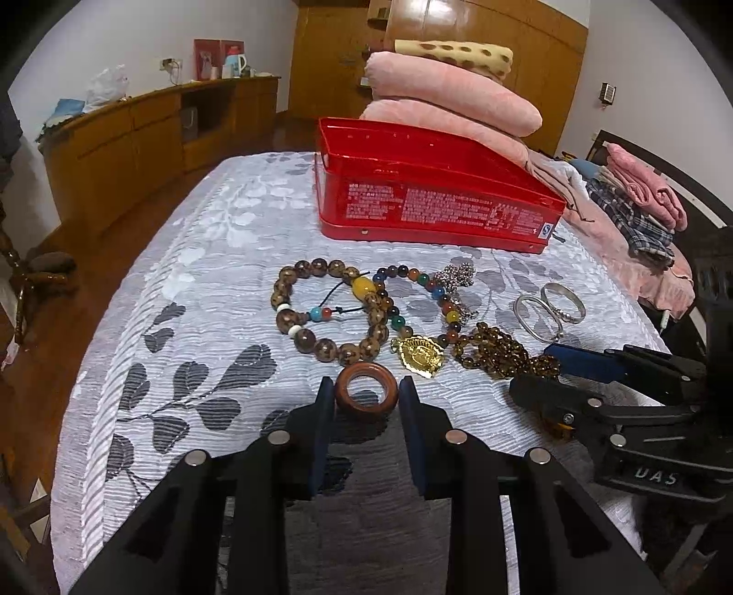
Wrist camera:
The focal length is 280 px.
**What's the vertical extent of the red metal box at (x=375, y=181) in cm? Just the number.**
6.6

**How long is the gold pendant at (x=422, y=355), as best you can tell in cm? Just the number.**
3.0

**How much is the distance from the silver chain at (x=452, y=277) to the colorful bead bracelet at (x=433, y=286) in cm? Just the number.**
2.3

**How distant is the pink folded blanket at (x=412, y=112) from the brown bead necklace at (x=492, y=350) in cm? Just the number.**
93.5

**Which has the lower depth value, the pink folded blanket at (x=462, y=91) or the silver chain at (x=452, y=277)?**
silver chain

